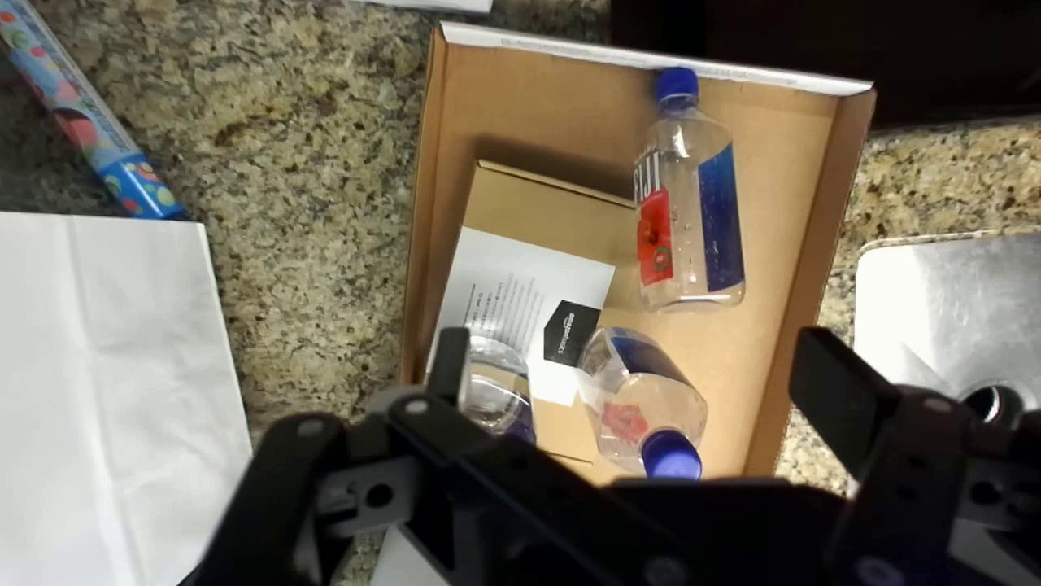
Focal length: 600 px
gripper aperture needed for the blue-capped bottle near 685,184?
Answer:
It measures about 6.8 centimeters.
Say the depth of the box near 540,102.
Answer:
Close to 46.6 centimeters.
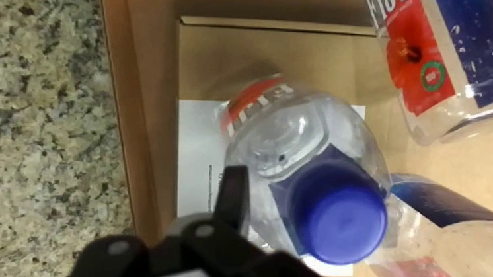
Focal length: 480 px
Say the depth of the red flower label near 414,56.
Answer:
Close to 27.0 centimeters.
